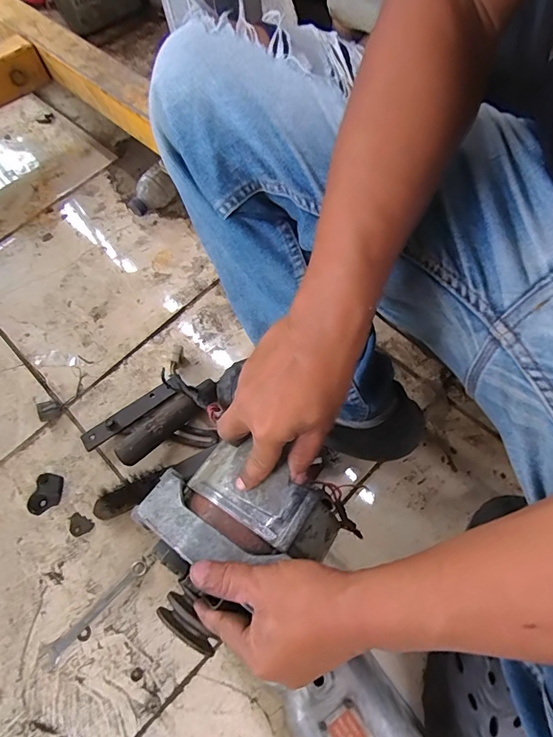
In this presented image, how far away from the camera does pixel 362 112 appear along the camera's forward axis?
0.258 metres

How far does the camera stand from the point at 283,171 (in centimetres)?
33.1

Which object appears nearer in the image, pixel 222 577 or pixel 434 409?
pixel 222 577

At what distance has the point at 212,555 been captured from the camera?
33.3 centimetres

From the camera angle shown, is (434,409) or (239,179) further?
(434,409)

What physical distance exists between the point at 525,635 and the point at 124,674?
481 millimetres

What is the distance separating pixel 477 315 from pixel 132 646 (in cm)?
53.1

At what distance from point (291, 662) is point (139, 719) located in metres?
0.327

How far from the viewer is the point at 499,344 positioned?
30.4 centimetres

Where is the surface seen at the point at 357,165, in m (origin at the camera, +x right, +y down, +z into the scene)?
(0.050, -0.126, 0.263)

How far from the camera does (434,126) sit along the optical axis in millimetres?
253

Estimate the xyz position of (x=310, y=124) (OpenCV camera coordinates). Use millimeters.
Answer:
(26, -187, 324)

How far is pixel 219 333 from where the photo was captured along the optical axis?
703 millimetres

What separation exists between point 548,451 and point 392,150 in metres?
0.218

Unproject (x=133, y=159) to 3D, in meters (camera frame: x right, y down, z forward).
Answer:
(-0.306, -0.447, 0.904)

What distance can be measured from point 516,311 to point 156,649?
532 millimetres

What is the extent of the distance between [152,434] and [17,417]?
0.801ft

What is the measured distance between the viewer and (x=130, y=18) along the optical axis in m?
1.106

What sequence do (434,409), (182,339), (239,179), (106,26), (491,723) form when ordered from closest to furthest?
(239,179)
(491,723)
(434,409)
(182,339)
(106,26)

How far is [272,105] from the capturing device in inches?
12.72

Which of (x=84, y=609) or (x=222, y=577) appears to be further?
(x=84, y=609)

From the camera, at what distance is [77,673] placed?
1.635 feet

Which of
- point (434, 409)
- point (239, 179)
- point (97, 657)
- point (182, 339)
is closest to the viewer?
point (239, 179)
